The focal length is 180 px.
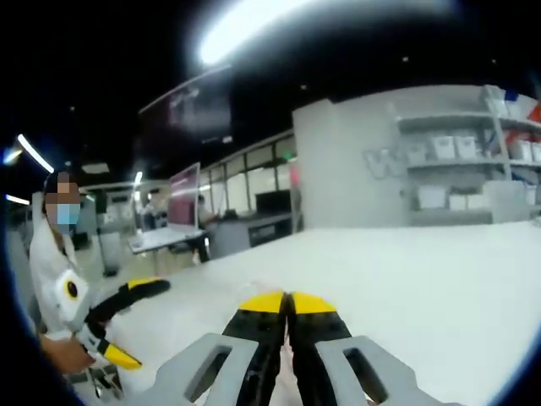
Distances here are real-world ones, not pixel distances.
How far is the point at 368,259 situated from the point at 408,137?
2.313 meters

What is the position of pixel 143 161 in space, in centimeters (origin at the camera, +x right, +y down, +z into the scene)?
(-66.2, -23.0, 63.6)

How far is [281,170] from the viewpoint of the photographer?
378.2 centimetres

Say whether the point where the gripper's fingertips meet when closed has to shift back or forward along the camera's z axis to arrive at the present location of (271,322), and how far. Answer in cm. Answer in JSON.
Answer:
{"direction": "back", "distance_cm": 5.5}

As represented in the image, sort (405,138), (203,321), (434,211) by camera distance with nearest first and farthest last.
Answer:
(203,321) < (434,211) < (405,138)

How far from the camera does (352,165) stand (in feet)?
8.221

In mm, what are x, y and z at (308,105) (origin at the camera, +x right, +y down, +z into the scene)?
(450, -1820, 2722)

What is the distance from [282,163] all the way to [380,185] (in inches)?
83.61

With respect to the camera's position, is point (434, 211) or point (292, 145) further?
point (292, 145)

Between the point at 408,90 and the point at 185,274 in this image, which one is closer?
the point at 185,274

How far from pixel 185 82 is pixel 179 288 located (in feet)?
2.574

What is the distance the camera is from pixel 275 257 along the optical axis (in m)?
0.684

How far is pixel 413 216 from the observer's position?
1862 millimetres

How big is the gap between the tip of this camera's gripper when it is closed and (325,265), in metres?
0.446

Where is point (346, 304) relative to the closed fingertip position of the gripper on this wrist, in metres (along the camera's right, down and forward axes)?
(0.115, 0.132, 0.175)

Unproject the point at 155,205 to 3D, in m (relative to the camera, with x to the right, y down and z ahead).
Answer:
(-3.342, -0.092, 3.829)

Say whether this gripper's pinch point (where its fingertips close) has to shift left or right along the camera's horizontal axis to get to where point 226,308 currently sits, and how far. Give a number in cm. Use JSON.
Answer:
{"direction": "left", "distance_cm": 13.0}

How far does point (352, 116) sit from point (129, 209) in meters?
5.518

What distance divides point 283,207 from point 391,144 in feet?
6.616

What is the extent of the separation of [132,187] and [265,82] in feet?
14.086

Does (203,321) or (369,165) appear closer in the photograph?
(203,321)

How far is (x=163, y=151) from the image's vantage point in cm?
60.6

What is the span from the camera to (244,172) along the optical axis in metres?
4.413

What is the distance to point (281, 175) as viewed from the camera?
3.795 m

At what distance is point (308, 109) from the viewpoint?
2728mm

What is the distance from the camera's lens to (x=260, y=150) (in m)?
4.076

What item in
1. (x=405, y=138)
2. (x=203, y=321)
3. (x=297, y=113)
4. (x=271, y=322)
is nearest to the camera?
(x=271, y=322)
